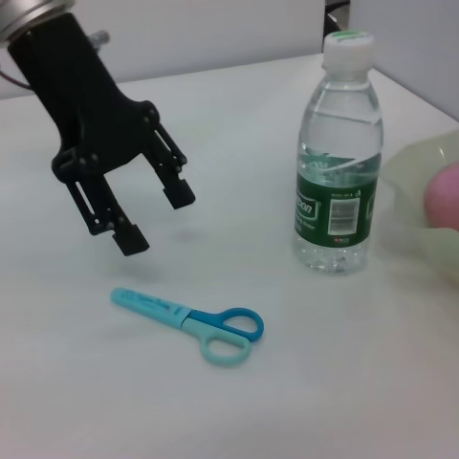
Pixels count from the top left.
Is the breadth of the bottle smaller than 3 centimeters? No
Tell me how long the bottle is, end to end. Around 18.0 centimeters
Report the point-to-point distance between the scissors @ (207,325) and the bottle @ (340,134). Around 16.1 centimeters
